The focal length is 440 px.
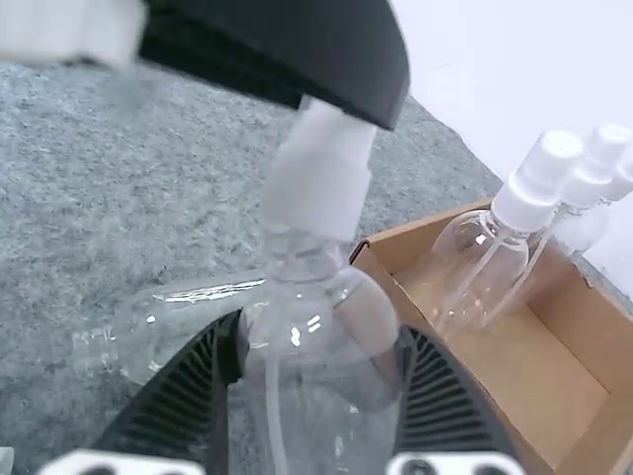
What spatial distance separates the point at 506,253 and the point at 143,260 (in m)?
0.186

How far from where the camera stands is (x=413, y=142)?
46.4cm

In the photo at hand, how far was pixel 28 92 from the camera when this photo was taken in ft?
0.972

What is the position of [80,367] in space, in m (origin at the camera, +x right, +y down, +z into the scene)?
(-0.107, 0.056, 0.195)

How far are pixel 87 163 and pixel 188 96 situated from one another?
119 millimetres

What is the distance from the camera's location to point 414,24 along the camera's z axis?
1.759 feet

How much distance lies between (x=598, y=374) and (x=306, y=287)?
0.297 meters

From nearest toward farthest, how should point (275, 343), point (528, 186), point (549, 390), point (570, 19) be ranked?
point (275, 343)
point (528, 186)
point (549, 390)
point (570, 19)

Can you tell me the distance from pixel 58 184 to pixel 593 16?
454 millimetres

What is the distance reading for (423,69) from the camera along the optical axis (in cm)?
54.0

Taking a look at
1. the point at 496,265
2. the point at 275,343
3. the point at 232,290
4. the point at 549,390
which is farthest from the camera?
the point at 549,390

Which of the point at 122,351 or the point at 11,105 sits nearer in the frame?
the point at 122,351

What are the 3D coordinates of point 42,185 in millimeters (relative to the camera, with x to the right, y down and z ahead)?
(-160, -30, 251)

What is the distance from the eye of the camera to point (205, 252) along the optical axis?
260 mm

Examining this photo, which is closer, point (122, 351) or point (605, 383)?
point (122, 351)

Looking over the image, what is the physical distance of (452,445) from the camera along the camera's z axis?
0.252ft

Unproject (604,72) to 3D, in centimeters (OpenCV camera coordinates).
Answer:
(25.2, -15.0, 40.4)

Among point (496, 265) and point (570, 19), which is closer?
point (496, 265)

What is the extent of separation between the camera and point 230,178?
1.030 ft

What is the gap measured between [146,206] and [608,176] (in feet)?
0.827

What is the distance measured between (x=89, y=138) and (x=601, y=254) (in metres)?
0.451

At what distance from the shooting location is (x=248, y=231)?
285 mm

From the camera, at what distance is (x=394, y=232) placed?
25.7cm
